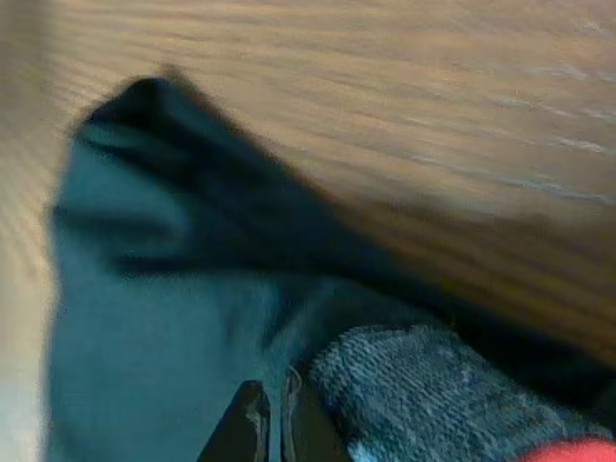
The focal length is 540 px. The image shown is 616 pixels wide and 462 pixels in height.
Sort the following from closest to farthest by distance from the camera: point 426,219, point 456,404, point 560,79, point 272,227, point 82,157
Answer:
point 456,404 < point 560,79 < point 426,219 < point 272,227 < point 82,157

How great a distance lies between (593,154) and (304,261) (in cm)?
7.5

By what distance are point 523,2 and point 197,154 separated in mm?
111

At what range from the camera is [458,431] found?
0.09 meters

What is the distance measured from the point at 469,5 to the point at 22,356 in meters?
0.33

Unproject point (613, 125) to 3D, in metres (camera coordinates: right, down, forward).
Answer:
(0.057, -0.020, 0.105)

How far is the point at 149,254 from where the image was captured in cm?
17.8

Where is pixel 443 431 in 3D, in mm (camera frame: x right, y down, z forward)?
(21, 32, 87)

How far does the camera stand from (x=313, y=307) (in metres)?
0.13

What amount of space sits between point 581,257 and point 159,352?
0.412 feet

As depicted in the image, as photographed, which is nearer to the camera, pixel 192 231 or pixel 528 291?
pixel 528 291

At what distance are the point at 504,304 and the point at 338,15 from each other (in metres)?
0.09

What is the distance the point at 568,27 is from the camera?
0.11 meters

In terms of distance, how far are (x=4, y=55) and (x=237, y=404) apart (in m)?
0.37

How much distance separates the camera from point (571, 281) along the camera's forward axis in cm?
11.1

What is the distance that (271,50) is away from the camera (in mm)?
171

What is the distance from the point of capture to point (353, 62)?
0.485 feet

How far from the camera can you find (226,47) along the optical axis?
0.19 m

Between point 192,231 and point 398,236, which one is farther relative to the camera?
point 192,231

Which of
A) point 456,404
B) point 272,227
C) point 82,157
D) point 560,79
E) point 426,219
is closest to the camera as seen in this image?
point 456,404

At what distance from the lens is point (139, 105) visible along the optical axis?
20.0cm

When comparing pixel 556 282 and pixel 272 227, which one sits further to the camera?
pixel 272 227

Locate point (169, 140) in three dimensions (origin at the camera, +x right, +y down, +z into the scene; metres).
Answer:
(-0.050, -0.033, 0.193)
